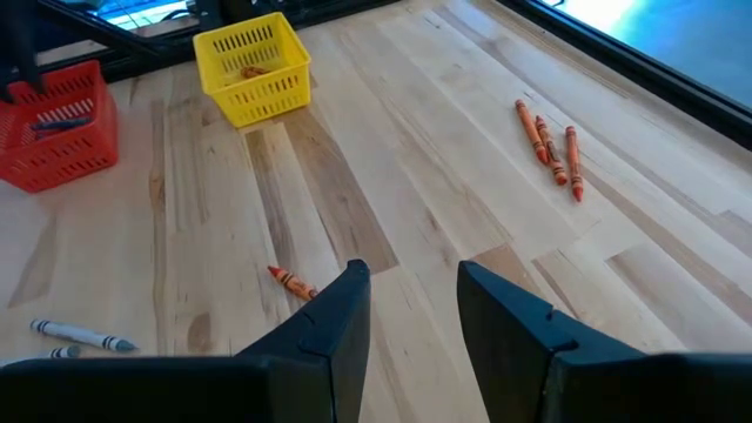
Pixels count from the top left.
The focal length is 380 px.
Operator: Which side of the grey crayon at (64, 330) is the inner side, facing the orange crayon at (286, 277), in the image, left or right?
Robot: Right.
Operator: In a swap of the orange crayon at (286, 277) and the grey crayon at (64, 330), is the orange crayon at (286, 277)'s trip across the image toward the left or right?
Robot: Left.
